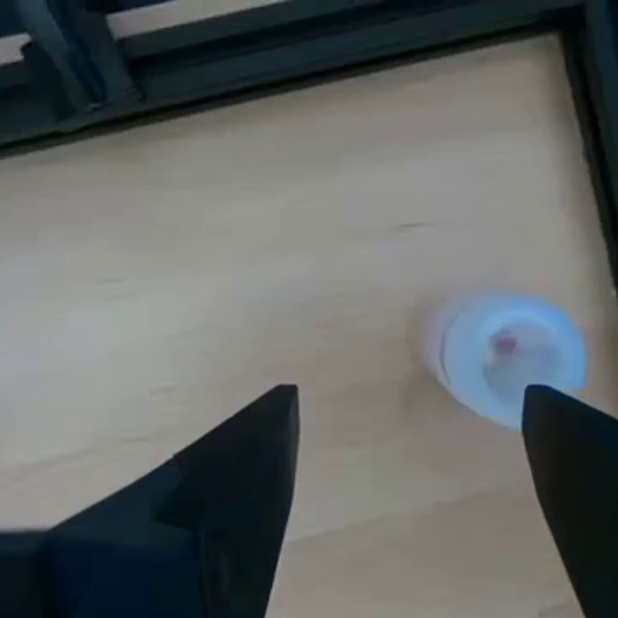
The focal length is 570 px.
What's the forward offset of the pink-tinted bottle at 506,353 from the fingertips along the tool axis, in inches? Roughly is fine.
-> 1 in
The pink-tinted bottle at 506,353 on the left side of the tool?
[A] No
[B] Yes
-> [A] No
